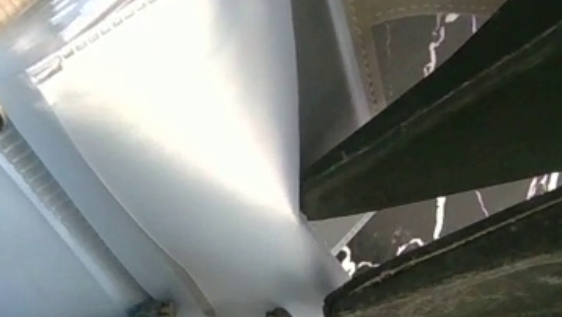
From the camera's point of view, how much farther is the spot at (308, 247) than the spot at (167, 126)? Measure in centimetres. Digits only. 3.7
From the camera's point of view, how much farther is the spot at (357, 157) than the spot at (173, 65)? Measure in centimetres. Digits only. 2.5
From the camera's point of view, how much farther is the spot at (300, 218) than the spot at (99, 38)? Measure in centimetres. Digits only. 4.5
So how far away from us is the spot at (186, 308) in this picture? Measure in centimetres. Digits only. 14.1
How far is the spot at (300, 218) located from the spot at (99, 38)? Measure in centimetres. Digits only. 6.2
Tell me how far it is between the spot at (167, 126) and the spot at (173, 65). Measure in centimetres. Digits only. 1.0
